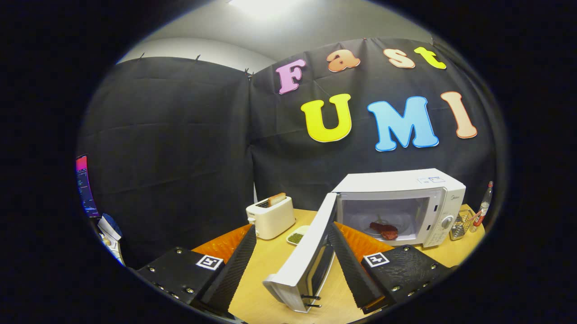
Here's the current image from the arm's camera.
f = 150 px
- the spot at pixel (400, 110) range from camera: 54.9 centimetres
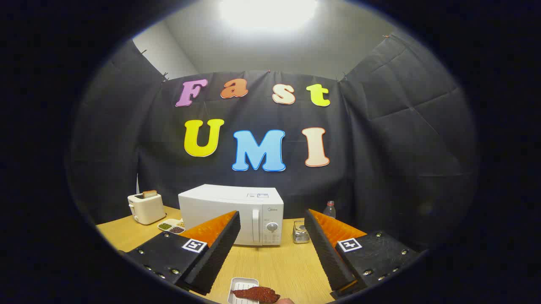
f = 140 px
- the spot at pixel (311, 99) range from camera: 96.6 centimetres
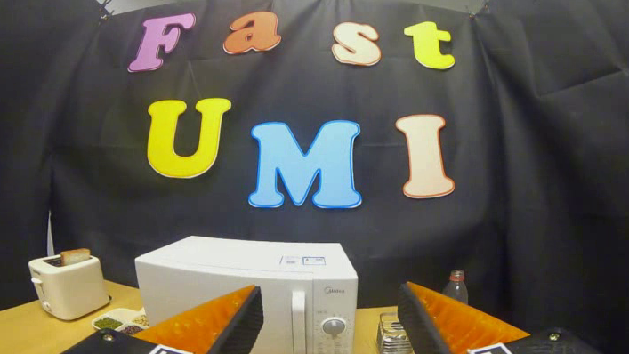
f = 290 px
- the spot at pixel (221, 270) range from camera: 42.6 centimetres
